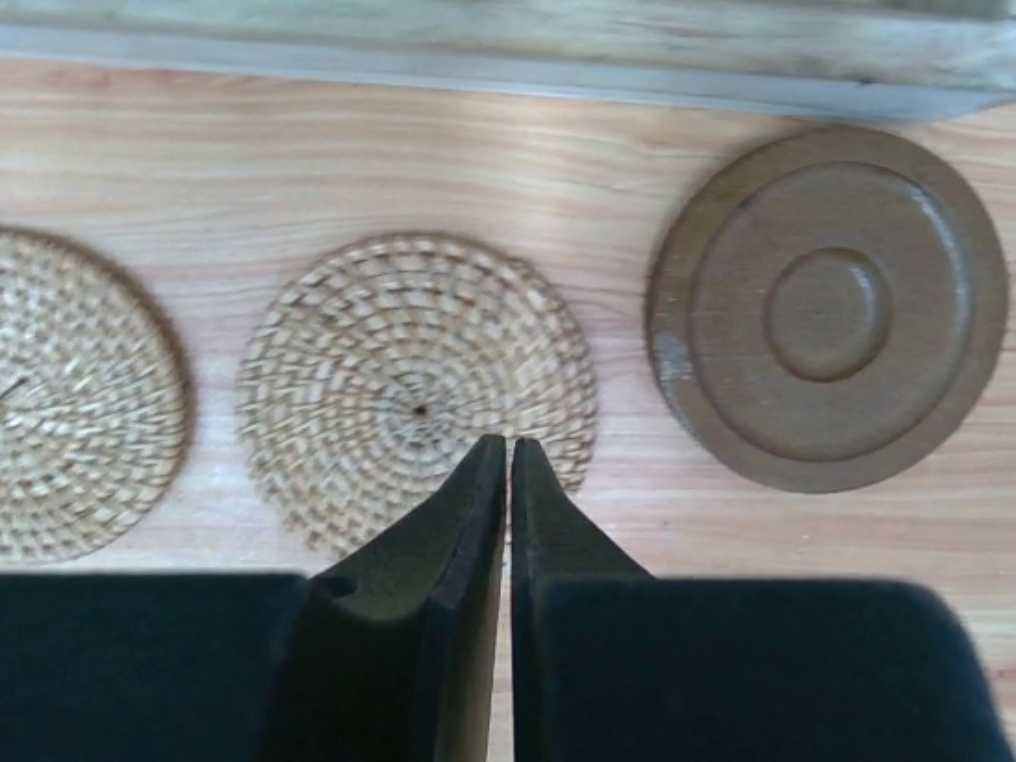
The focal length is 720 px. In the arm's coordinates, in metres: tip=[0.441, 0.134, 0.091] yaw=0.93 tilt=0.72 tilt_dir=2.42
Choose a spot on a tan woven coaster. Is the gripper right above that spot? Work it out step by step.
Tan woven coaster: at (419, 343)
Spot straight below the gripper: (500, 396)
Offset right in the image ~ -0.024 m
Offset up in the image ~ 0.016 m
Image right, in the arm's axes = (cos(yaw), sin(yaw)) = (cos(0.93), sin(0.93)) = (0.598, 0.802)
Image up, in the arm's axes = (-sin(yaw), cos(yaw)) = (-0.802, 0.598)
Move = offset right * image right + offset up * image up = -0.024 * (0.598, 0.802) + 0.016 * (-0.802, 0.598) = (-0.027, -0.010) m
Target = tip + move = (0.441, 0.134) + (-0.027, -0.010) = (0.414, 0.124) m
Distance to move = sqrt((-0.027)**2 + (-0.010)**2) = 0.029 m
Lined up (within 0.02 m)? 0.029 >= 0.02, so no
